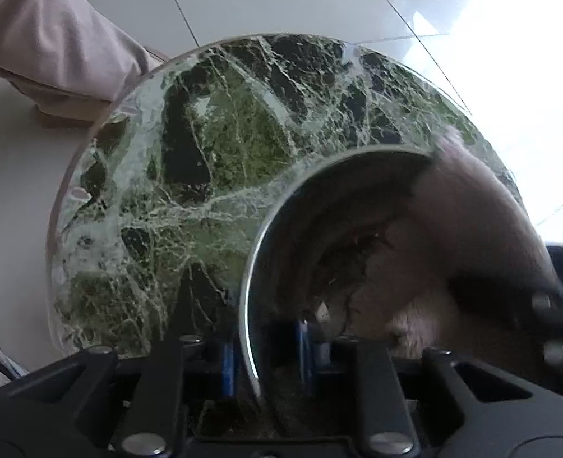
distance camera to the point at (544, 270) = 13.7 centimetres.
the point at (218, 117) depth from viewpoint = 21.3 centimetres.
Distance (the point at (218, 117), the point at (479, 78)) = 103.0 centimetres.
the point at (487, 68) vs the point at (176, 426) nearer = The point at (176, 426).
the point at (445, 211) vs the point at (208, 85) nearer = The point at (445, 211).
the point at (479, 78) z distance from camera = 99.6 centimetres.
